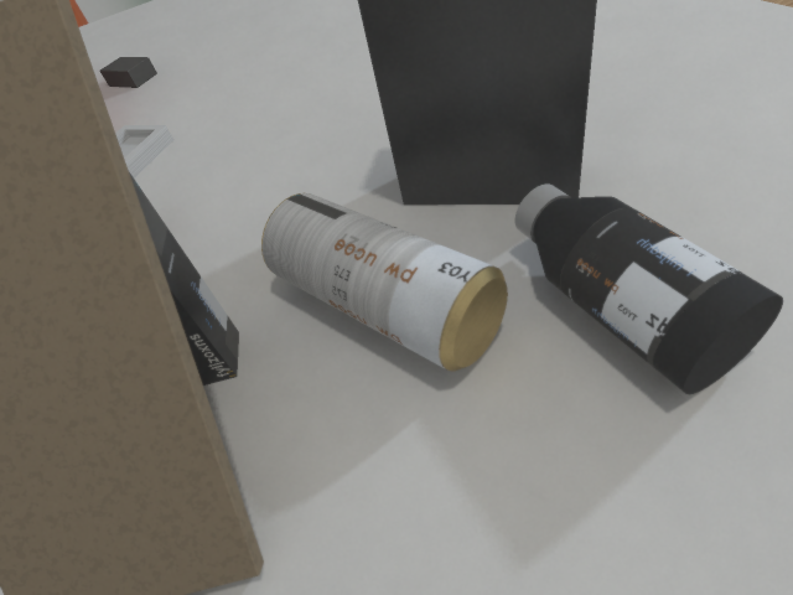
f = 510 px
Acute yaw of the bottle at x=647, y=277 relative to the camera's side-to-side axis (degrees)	60°
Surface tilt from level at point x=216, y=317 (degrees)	90°
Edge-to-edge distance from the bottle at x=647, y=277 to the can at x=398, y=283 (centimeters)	2 cm
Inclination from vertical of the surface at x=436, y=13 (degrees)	0°
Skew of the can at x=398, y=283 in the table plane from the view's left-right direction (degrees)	39°
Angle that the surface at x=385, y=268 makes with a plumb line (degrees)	67°
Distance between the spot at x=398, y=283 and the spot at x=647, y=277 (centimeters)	10 cm
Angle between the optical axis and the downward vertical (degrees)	43°
